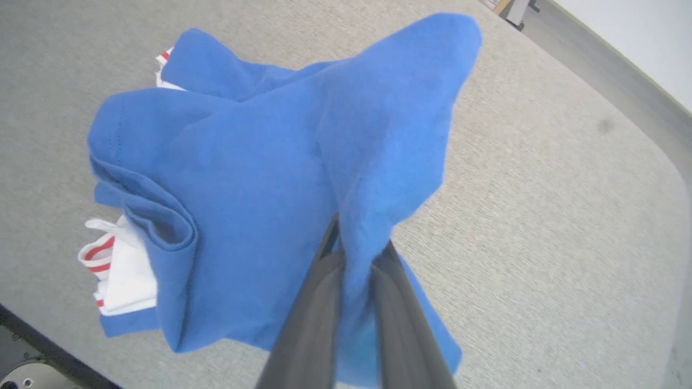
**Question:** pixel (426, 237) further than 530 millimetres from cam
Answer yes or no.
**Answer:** No.

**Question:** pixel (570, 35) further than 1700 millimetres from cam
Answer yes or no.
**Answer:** No.

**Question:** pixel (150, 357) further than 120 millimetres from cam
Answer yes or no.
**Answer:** Yes.

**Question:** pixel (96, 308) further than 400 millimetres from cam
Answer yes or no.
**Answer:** No.

